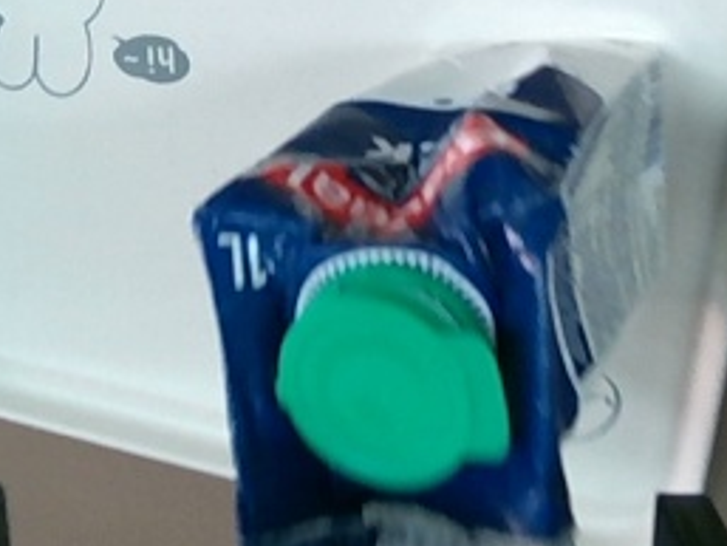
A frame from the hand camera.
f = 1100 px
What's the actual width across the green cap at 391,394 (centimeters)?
3.3 cm

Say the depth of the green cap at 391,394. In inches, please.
6.1 in

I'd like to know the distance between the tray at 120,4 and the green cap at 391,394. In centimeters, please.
25.4 cm

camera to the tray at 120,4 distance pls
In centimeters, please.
37.7 cm

